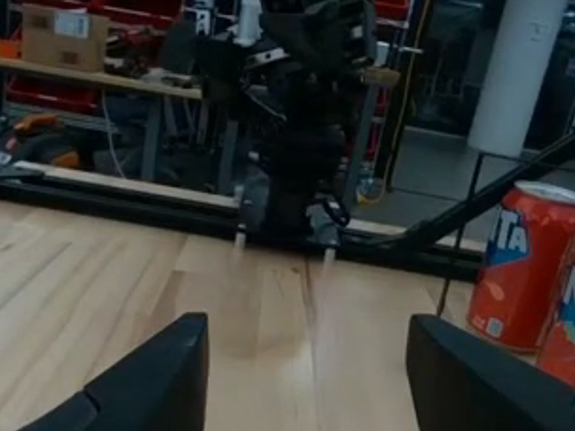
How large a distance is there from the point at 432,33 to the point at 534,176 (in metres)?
4.789

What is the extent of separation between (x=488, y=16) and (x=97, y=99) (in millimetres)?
3405

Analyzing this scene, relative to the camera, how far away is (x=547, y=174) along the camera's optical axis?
735 mm

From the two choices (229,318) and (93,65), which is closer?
(229,318)

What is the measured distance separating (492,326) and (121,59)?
9.311ft

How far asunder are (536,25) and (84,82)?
12.591 feet

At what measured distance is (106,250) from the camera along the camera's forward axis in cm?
63.9

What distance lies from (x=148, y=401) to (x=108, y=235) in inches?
25.24

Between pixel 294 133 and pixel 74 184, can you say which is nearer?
pixel 294 133

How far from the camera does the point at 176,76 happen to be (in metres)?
3.000

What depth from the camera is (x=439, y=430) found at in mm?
92

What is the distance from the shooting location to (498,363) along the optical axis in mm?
84

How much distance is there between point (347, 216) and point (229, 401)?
41.0 cm

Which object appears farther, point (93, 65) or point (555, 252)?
point (93, 65)

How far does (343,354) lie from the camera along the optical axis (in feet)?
1.703

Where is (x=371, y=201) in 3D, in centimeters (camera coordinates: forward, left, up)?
(402.3, -53.8, 8.9)

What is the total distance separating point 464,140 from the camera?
535.5cm

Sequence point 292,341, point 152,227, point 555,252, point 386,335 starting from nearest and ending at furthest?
point 555,252
point 292,341
point 386,335
point 152,227

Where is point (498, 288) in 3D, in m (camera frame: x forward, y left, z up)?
(0.469, -0.159, -0.055)

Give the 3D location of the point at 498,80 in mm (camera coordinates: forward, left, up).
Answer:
(5139, -1717, 1104)

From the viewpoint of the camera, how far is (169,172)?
3240mm

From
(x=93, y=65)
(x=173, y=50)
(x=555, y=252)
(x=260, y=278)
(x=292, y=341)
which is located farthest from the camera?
(x=173, y=50)

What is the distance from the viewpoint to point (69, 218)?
2.340 ft
